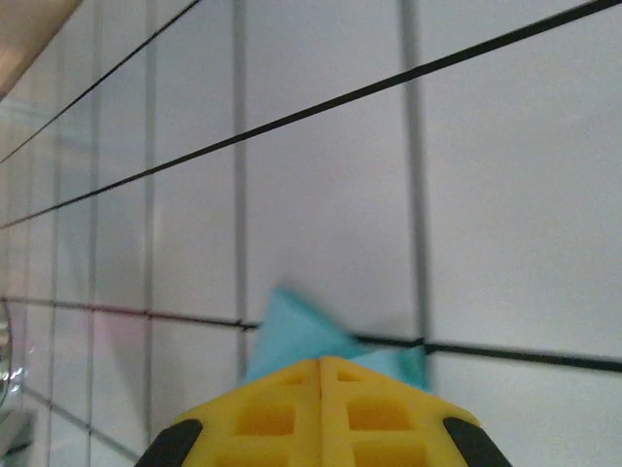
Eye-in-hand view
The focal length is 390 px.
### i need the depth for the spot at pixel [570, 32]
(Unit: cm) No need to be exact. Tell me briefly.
It's 11 cm away.

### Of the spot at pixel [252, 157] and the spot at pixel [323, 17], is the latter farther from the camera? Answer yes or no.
No

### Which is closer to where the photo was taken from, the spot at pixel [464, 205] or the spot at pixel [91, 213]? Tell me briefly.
That's the spot at pixel [464, 205].

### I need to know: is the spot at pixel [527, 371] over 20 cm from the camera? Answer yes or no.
No

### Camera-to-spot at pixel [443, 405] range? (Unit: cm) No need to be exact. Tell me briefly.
The spot at pixel [443, 405] sits about 7 cm away.

